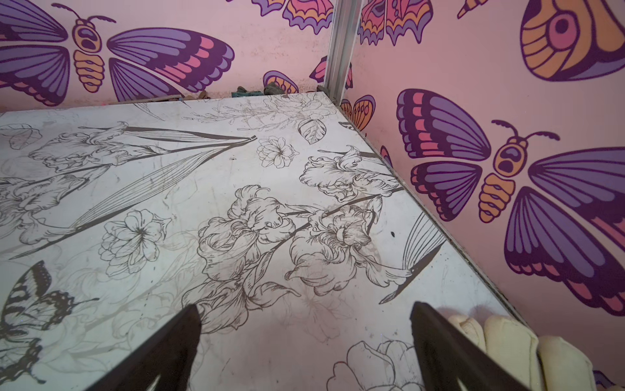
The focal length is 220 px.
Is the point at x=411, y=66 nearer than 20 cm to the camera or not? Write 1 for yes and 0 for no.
0
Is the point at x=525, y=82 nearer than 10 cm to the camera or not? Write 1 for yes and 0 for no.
0
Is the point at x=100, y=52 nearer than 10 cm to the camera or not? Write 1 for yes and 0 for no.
0
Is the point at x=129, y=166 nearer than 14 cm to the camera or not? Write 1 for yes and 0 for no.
0
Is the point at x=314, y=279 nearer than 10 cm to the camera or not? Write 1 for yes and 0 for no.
0
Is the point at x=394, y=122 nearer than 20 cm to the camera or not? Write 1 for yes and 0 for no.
0
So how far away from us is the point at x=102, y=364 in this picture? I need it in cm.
about 14.2 cm
